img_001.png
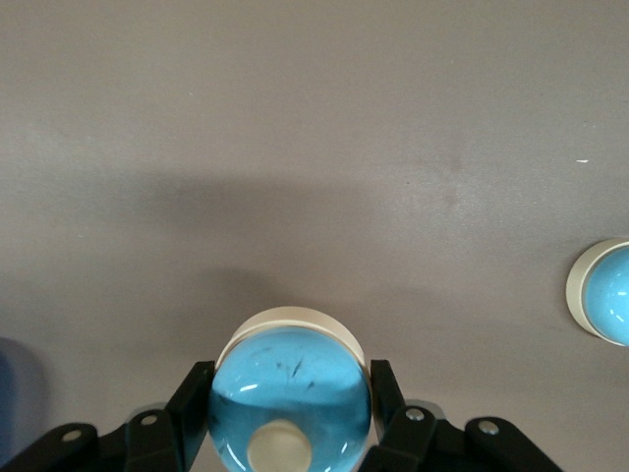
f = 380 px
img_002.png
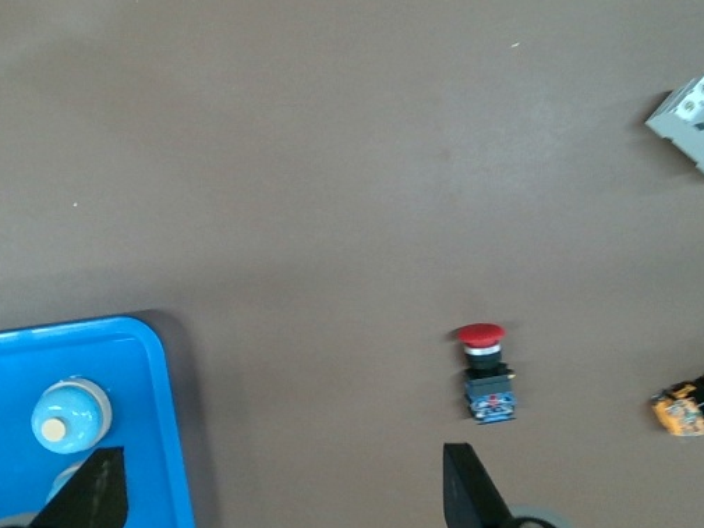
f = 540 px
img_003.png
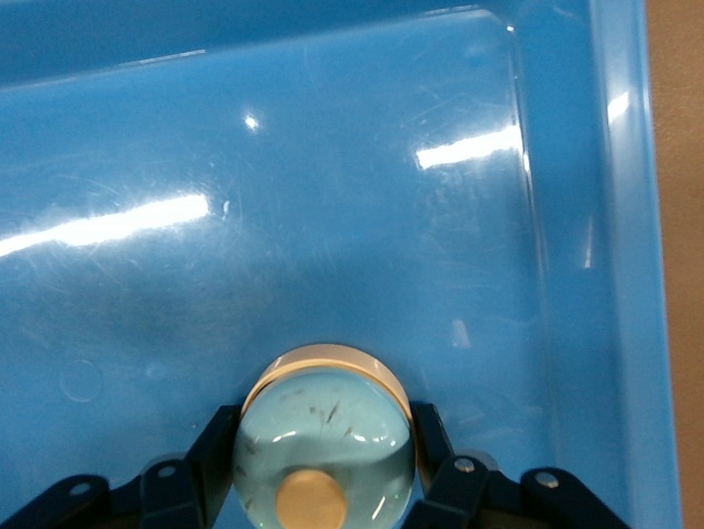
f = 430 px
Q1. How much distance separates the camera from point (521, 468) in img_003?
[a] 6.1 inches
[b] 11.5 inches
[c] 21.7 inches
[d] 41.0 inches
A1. [a] 6.1 inches

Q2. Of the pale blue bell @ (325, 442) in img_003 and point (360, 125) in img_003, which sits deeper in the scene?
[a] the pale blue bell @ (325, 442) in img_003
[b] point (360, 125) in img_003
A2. [b] point (360, 125) in img_003

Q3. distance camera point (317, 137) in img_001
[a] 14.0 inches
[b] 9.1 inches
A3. [b] 9.1 inches

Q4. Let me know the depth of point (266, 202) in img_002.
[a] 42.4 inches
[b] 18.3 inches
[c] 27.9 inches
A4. [b] 18.3 inches

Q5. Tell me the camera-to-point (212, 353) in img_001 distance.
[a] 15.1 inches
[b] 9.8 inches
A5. [b] 9.8 inches

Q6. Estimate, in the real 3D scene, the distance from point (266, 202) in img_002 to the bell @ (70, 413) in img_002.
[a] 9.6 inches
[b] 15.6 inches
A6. [a] 9.6 inches

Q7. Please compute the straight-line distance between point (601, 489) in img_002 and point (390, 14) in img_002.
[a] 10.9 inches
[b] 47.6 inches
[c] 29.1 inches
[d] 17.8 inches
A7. [d] 17.8 inches

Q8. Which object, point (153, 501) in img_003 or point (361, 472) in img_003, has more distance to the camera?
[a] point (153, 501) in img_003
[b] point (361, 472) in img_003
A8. [b] point (361, 472) in img_003

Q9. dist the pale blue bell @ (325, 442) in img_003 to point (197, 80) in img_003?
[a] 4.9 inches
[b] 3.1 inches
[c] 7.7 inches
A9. [a] 4.9 inches

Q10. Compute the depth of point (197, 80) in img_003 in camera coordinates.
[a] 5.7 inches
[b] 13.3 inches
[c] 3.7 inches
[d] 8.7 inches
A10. [a] 5.7 inches

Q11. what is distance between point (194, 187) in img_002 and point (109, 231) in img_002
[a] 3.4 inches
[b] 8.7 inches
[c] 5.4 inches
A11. [a] 3.4 inches

